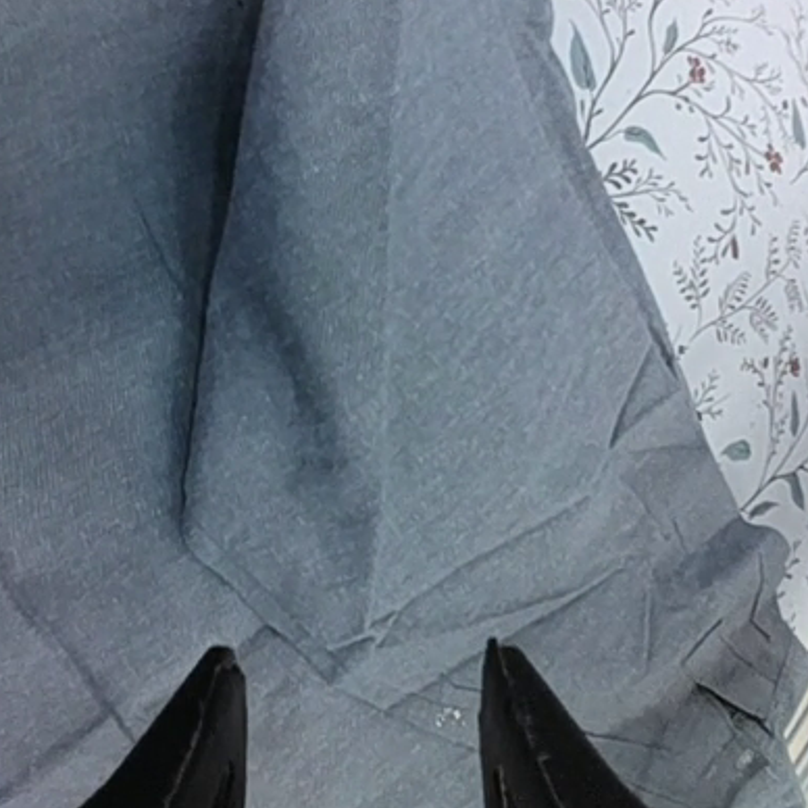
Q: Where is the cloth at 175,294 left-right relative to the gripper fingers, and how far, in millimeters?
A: Left 53 mm.
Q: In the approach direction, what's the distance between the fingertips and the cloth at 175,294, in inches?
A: 4.5 in.
